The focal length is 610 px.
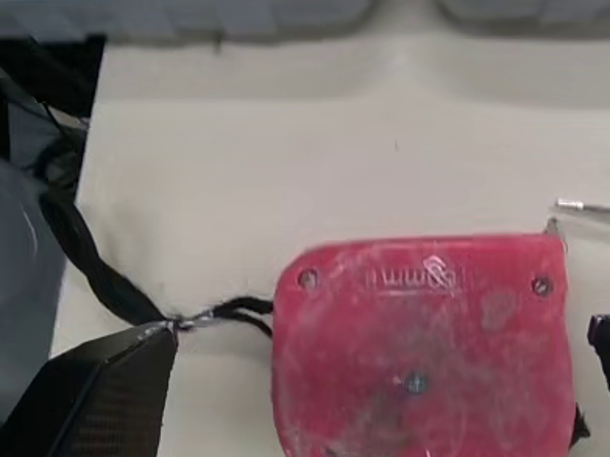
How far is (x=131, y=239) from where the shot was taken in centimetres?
14.2

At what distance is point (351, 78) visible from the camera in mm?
151

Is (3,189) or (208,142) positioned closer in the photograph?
(208,142)

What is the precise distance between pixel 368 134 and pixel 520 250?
0.05 metres

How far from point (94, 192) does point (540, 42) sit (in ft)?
0.37

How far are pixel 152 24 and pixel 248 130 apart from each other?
0.04 m

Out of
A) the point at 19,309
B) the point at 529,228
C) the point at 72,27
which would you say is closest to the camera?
the point at 529,228

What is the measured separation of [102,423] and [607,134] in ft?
0.40

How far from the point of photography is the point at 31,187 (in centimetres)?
25.5

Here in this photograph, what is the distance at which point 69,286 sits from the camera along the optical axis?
141 mm

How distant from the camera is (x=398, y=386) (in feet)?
0.37

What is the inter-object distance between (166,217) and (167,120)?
0.084ft

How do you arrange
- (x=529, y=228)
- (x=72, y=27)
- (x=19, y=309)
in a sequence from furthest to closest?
(x=19, y=309), (x=72, y=27), (x=529, y=228)

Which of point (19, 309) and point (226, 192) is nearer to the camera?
point (226, 192)

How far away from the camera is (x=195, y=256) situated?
13.9 centimetres

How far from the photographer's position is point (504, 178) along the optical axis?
0.14 m

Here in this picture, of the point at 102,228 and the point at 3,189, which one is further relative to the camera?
the point at 3,189

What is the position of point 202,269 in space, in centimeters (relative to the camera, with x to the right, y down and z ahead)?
(-2.3, 0.9, 13.7)

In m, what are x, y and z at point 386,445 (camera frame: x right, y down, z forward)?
(0.015, 0.040, 0.109)

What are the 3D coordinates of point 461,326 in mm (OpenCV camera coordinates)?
(29, 18, 114)

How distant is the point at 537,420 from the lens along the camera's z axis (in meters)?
0.11

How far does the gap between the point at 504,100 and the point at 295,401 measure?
0.275ft

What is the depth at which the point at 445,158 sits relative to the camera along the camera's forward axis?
0.460ft
